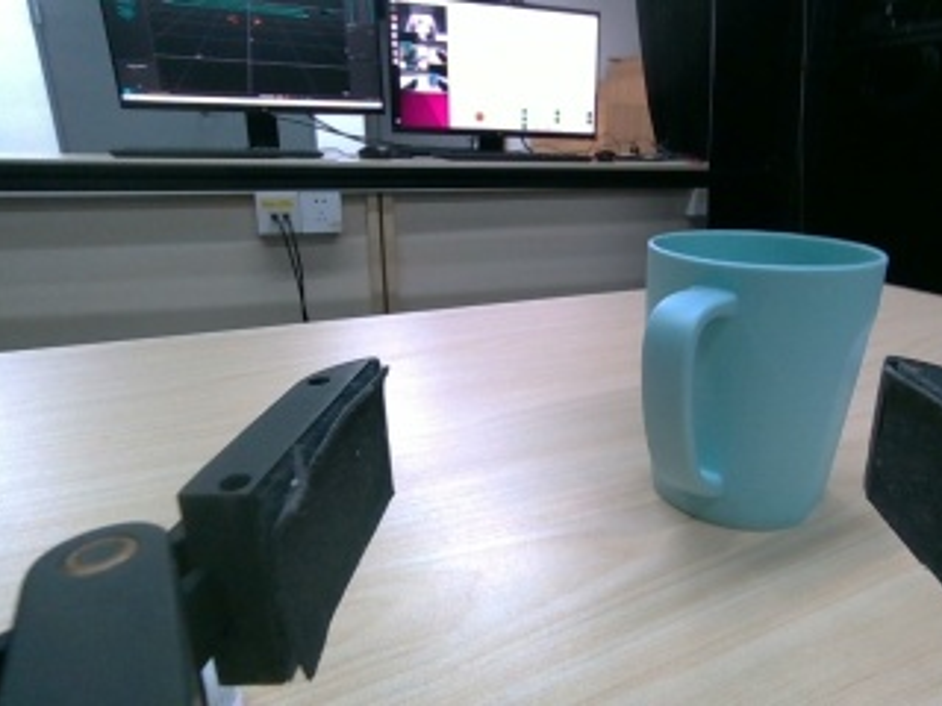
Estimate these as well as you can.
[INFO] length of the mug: 0.13 m
